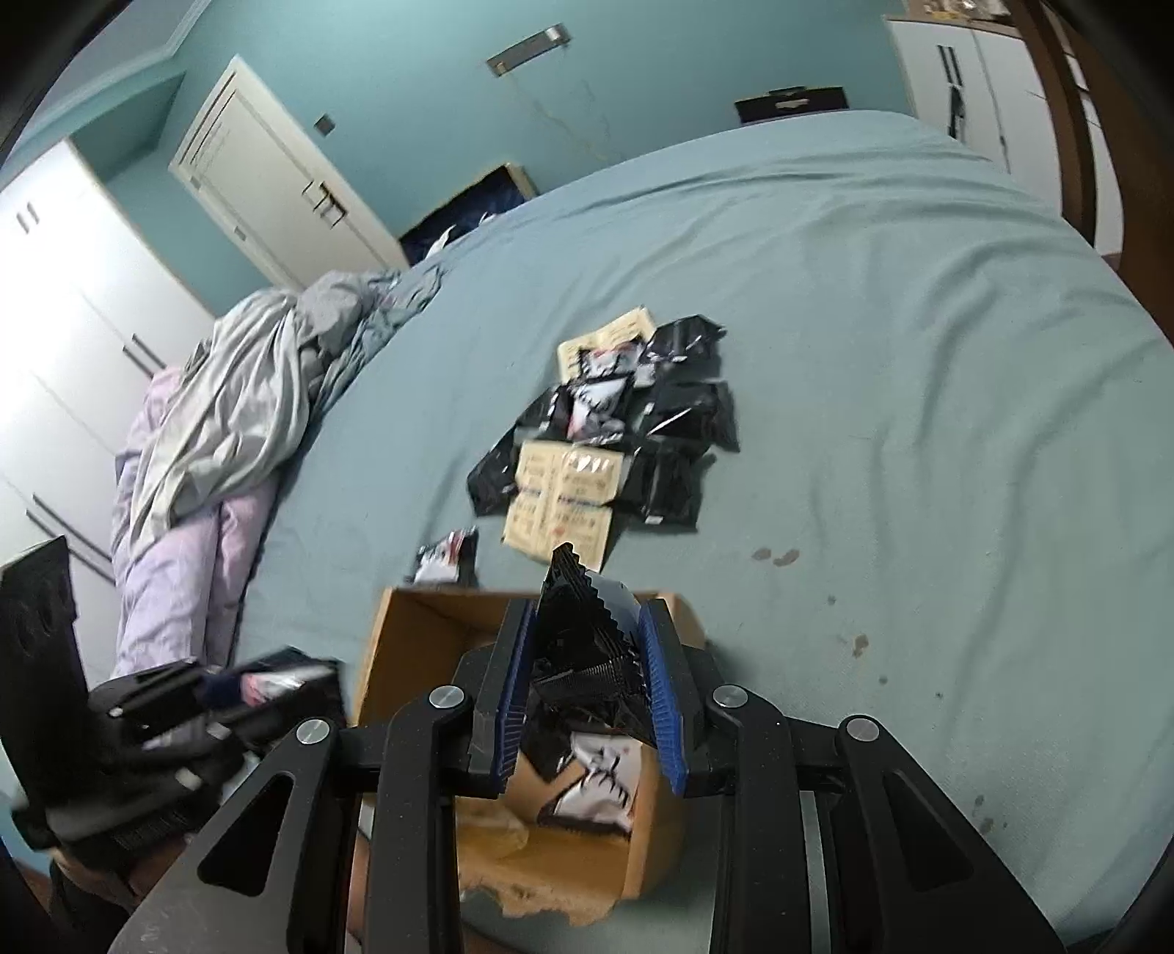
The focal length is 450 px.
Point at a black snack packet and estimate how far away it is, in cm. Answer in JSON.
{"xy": [695, 412], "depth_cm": 28.9}
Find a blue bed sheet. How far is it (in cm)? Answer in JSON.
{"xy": [952, 385], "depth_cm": 22.3}
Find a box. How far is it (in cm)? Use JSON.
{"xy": [572, 872], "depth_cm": 14.4}
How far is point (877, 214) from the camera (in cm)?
33.7
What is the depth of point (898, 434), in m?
0.23
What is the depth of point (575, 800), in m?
0.19
